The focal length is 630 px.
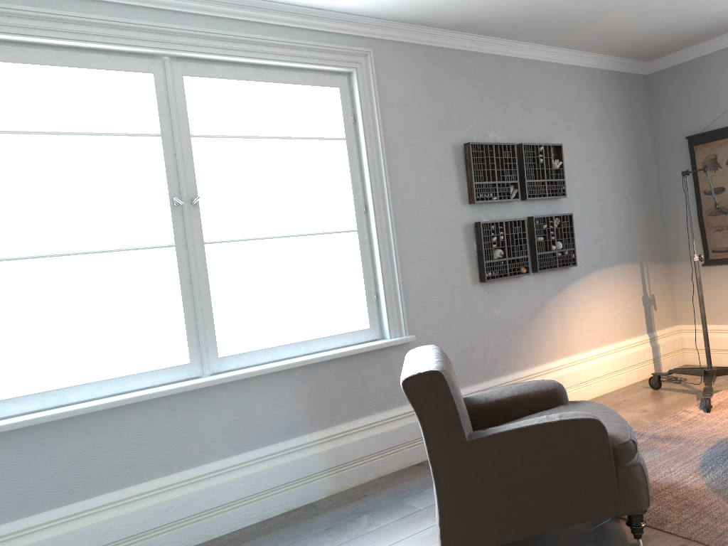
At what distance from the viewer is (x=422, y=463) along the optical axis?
384 cm

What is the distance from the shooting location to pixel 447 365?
2735 millimetres

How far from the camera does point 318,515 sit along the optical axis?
3224 mm

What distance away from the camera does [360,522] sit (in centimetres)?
306

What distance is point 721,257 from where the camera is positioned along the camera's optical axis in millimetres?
5348

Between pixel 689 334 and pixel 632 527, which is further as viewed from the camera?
pixel 689 334

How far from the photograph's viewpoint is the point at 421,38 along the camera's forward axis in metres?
4.15

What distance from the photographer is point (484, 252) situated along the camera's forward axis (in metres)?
4.28

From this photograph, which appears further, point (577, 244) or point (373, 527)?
point (577, 244)

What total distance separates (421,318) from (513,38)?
2.18 meters

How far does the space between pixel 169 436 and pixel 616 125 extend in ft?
14.5

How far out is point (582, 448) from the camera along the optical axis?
2413mm

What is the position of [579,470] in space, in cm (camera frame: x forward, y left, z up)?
(241, -82, -77)

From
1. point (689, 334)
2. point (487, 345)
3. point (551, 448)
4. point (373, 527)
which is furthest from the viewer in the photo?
point (689, 334)

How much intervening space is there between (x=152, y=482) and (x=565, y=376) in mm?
3058

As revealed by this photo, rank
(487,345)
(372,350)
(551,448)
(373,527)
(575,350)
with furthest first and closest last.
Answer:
(575,350), (487,345), (372,350), (373,527), (551,448)

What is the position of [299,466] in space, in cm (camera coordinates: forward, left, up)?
(339, 35, -106)

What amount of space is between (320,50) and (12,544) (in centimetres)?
291

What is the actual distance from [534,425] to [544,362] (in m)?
2.32

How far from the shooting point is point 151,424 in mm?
3005

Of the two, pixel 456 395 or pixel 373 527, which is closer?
pixel 456 395

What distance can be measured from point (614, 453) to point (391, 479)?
153 centimetres

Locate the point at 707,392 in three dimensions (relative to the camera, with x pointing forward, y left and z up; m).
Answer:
(4.13, -2.25, -0.81)
